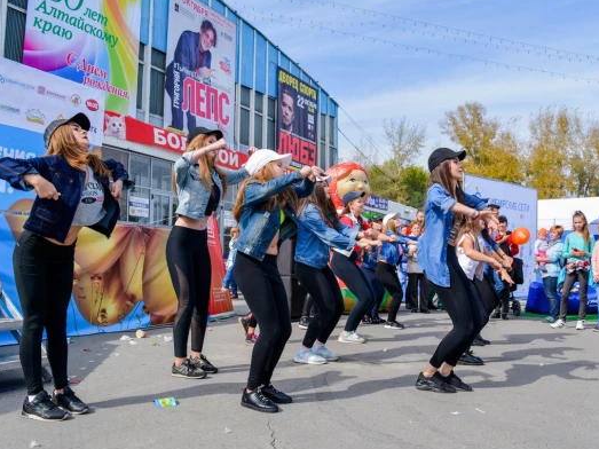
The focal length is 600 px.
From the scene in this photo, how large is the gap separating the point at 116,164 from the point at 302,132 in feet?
91.8

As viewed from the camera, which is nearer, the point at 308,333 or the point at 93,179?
the point at 93,179

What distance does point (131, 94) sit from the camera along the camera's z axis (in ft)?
65.9

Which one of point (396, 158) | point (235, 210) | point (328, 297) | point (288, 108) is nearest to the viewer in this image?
point (235, 210)

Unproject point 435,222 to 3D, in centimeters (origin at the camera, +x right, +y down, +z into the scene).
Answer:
(116, -1, 507)

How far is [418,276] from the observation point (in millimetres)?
13293

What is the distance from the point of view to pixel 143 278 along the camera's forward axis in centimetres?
881

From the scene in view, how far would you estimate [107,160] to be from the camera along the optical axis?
448 centimetres

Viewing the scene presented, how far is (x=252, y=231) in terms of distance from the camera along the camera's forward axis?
4503 mm

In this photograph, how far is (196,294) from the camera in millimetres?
5349

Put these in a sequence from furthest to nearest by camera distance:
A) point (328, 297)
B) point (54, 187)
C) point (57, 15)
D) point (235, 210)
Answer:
point (57, 15), point (328, 297), point (235, 210), point (54, 187)

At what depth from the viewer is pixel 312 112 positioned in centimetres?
3294

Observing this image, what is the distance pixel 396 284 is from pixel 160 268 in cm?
381

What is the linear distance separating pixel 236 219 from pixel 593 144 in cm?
4219

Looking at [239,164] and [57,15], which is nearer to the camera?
[239,164]

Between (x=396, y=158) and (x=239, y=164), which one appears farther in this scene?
(x=396, y=158)

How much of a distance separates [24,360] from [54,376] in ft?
0.81

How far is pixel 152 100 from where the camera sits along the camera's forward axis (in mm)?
22124

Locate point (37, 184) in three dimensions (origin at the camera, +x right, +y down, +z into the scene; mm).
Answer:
(-1606, -242, 3707)

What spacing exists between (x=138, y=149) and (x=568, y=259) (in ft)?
30.2

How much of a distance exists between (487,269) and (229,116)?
60.6ft

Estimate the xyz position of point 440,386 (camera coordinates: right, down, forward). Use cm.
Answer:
(118, 135, 497)

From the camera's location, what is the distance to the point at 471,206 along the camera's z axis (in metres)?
5.40
